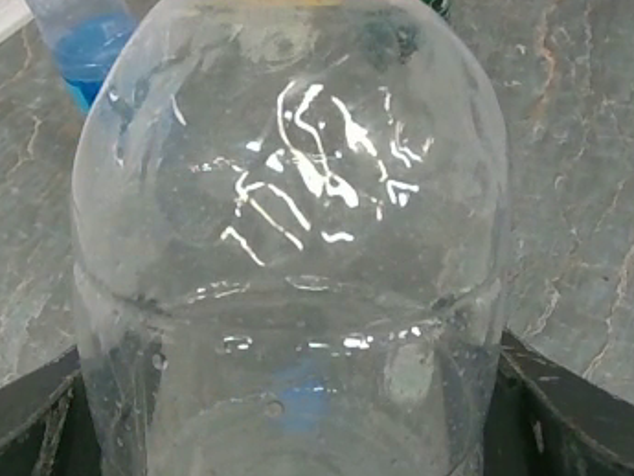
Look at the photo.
Question: Determine the distance from pixel (410, 392) to pixel (85, 8).
A. 1735 millimeters
B. 410 millimeters
C. 843 millimeters
D. 3570 millimeters
Answer: B. 410 millimeters

Question: Determine the distance from pixel (96, 447) to pixel (379, 114).
A. 114 millimeters
B. 62 millimeters
Answer: B. 62 millimeters

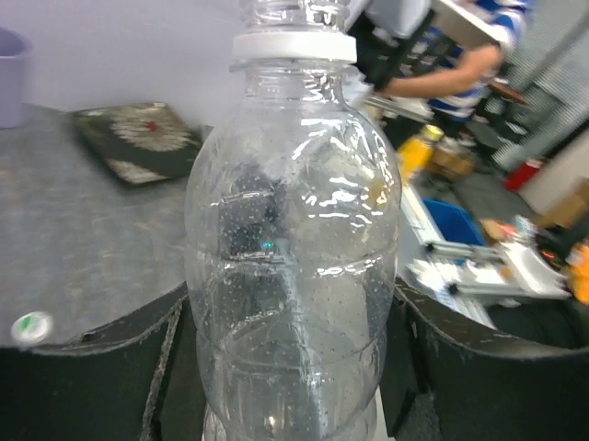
Question: Determine the distance from pixel (501, 219) to pixel (149, 109).
A. 5426 millimeters
B. 3238 millimeters
Answer: B. 3238 millimeters

Question: Determine the distance from pixel (265, 13) to pixel (250, 213).
A. 92 millimeters
B. 44 millimeters
Answer: B. 44 millimeters

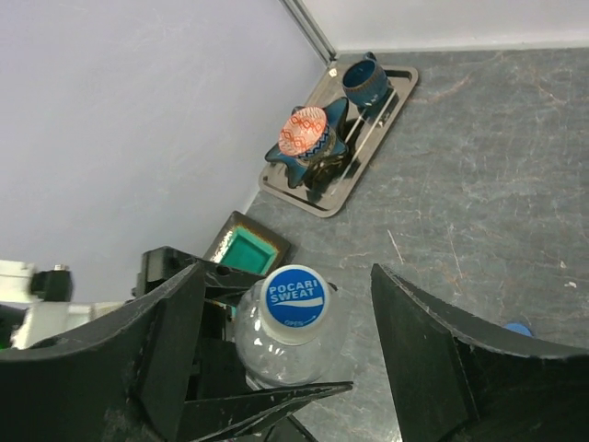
Question: Determine the distance from pixel (479, 29) to pixel (421, 315).
A. 393 millimeters
B. 717 millimeters
Answer: B. 717 millimeters

Question: Determine the distance from pixel (243, 105) to pixel (154, 330).
A. 792 millimeters
B. 2529 millimeters
C. 1416 millimeters
D. 4519 millimeters
Answer: A. 792 millimeters

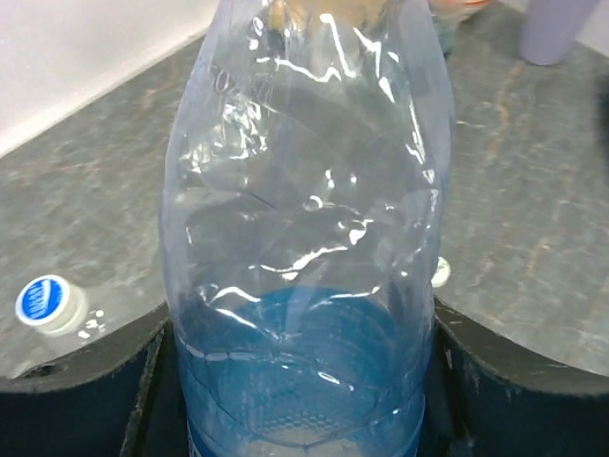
Question: Determine the distance from pixel (528, 215) to pixel (30, 156).
A. 395 millimeters
B. 614 millimeters
C. 953 millimeters
D. 255 millimeters
Answer: B. 614 millimeters

Question: Determine the distance from pixel (133, 20) to pixel (132, 371).
A. 668 millimeters
B. 1381 millimeters
Answer: A. 668 millimeters

